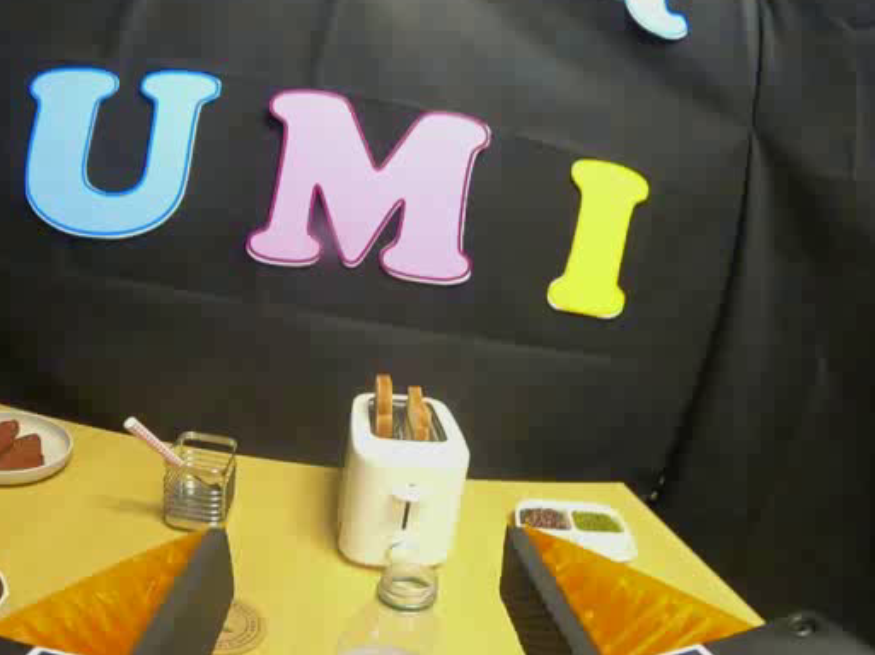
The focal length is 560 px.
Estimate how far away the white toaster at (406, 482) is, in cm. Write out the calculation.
Physical span: about 11.8 cm
Edges: (341, 474), (461, 489)
Span in pixels = sqrt((461 - 341)^2 + (489 - 474)^2) = 121 px
Depth = focal length * physical span / span in pixels = 560 * 11.8 / 121 = 54.6 cm
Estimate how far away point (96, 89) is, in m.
0.717
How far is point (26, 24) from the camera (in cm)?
68.3
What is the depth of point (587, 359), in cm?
87.1
